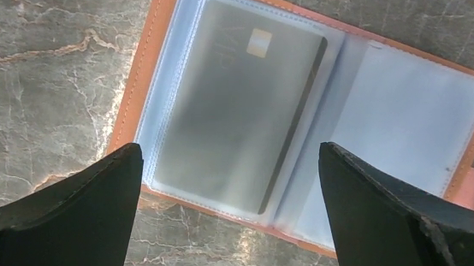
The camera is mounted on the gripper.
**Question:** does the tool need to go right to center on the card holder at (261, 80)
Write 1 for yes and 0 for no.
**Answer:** 1

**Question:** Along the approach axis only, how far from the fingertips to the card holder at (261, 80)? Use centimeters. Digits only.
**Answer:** 3.3

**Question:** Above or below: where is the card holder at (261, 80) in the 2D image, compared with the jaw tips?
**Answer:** above

